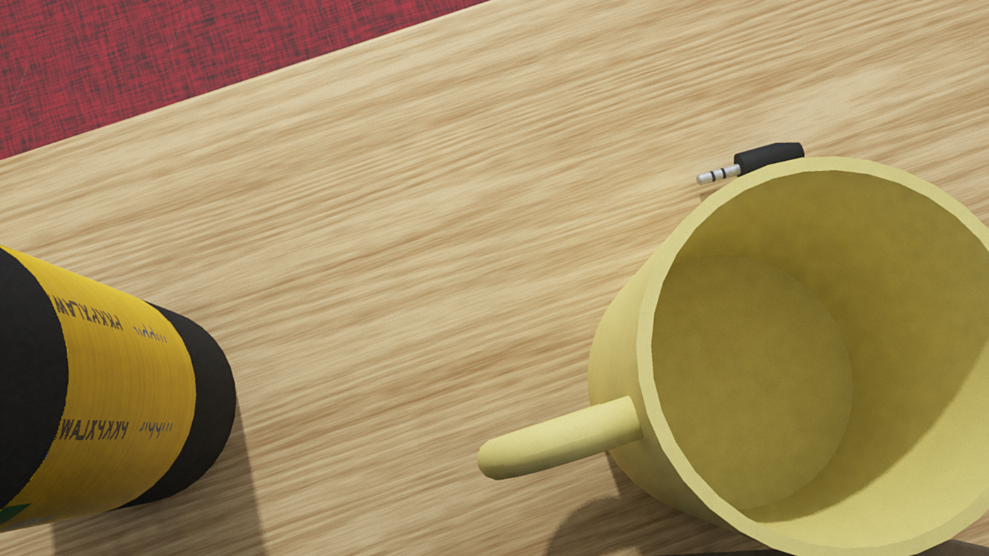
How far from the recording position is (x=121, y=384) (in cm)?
19.6

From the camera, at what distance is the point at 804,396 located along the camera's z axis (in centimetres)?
28.2

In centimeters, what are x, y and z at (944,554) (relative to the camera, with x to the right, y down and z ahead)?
(12.1, 7.5, 25.0)

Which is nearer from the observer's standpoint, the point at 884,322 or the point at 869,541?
the point at 869,541

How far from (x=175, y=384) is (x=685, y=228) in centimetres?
13.0

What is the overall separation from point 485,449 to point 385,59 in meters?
0.145

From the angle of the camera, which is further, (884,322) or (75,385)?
(884,322)

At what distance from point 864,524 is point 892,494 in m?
0.016

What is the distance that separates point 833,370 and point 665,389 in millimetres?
52

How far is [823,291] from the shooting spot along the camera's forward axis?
0.918 feet

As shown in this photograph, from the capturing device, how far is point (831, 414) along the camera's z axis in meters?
0.281

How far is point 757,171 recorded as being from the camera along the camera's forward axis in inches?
7.73

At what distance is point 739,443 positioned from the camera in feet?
0.918

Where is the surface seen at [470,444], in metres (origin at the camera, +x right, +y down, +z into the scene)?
(-0.007, 0.051, 0.284)

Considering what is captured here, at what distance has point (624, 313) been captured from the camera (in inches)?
8.68

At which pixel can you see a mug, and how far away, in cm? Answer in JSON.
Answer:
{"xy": [797, 365], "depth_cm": 28.4}

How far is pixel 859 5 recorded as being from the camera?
0.308 m

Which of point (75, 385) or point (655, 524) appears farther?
point (655, 524)
